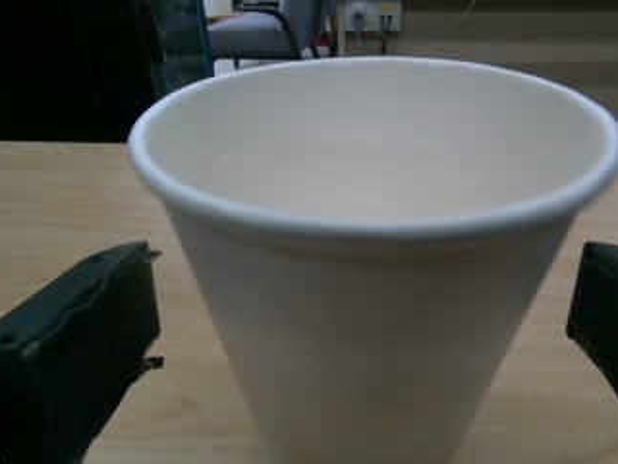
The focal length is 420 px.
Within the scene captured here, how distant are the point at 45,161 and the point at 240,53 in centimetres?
291.8

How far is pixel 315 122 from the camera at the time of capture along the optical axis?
0.107m

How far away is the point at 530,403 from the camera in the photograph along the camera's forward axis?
0.145 meters

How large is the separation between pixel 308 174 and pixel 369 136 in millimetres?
19

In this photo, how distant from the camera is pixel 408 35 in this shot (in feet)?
4.264

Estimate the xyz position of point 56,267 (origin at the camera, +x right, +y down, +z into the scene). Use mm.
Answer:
(-135, 19, 231)

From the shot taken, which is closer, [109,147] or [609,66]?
[109,147]

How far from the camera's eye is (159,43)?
4.448ft

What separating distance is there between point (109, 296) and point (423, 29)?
4.680ft

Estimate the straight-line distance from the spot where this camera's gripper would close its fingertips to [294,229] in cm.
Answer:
6.6

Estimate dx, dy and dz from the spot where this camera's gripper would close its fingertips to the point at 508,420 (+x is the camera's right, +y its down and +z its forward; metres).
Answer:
(0.055, 0.058, 0.029)

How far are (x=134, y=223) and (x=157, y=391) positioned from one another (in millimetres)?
135

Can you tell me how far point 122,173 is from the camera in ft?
1.092

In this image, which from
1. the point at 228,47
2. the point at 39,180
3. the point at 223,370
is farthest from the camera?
the point at 228,47

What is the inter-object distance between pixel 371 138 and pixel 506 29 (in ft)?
4.612

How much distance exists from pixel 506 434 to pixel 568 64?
148.0 centimetres

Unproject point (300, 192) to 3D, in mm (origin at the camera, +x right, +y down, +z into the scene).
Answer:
(-2, -11, 113)

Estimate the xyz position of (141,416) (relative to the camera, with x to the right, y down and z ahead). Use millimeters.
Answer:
(-59, 66, 151)

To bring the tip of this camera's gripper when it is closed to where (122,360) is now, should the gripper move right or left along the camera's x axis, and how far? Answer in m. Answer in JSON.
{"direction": "left", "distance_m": 0.045}

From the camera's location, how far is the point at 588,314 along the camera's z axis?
7.7 centimetres

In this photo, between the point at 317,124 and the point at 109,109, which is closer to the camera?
the point at 317,124

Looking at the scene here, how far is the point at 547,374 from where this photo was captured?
155 mm

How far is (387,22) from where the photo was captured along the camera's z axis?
1.277 m

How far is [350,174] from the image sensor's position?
0.116 m

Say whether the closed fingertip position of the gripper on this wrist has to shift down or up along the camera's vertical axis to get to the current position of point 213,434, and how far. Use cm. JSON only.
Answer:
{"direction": "down", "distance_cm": 6.2}

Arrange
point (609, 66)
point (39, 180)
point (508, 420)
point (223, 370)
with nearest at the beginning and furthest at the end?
point (508, 420)
point (223, 370)
point (39, 180)
point (609, 66)

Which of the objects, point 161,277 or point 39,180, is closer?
point 161,277
